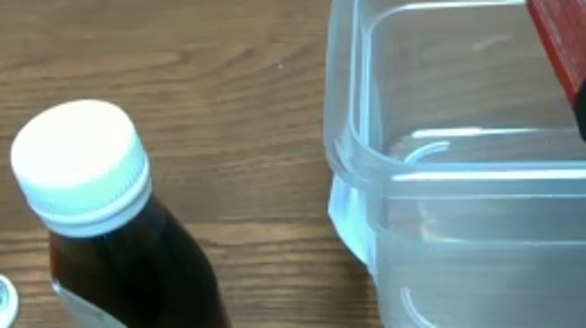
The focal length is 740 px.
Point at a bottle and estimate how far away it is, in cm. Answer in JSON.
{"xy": [132, 277], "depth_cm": 19.0}
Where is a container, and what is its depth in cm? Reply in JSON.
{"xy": [539, 249], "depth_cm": 20.8}
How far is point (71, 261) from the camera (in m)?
0.187
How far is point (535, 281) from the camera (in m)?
0.220
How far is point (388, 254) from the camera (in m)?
0.212
